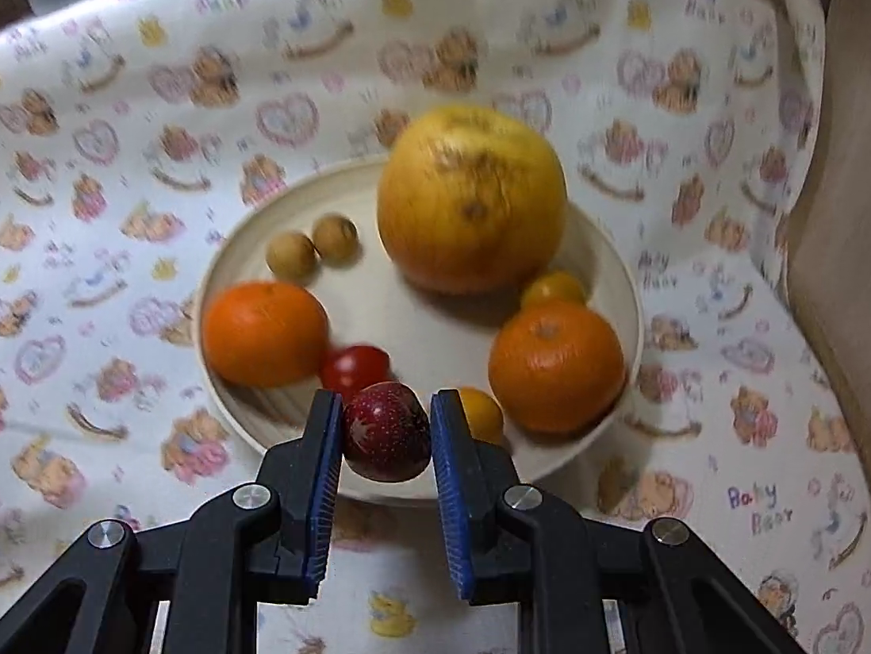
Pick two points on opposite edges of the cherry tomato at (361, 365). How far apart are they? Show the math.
True size: about 2.7 cm
Edges: (323, 383), (387, 354)
Size in pixels = sqrt((387 - 323)^2 + (383 - 354)^2) = 70 px
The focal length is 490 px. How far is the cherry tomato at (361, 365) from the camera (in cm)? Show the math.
Distance from the camera = focal length * true size / size in pixels = 490 * 2.7 / 70 = 18.9 cm
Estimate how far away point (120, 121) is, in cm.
25.8
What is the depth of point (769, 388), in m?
0.190
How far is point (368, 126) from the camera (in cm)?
26.5
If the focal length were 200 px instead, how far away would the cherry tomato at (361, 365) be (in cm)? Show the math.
Distance from the camera = focal length * true size / size in pixels = 200 * 2.7 / 70 = 7.7 cm
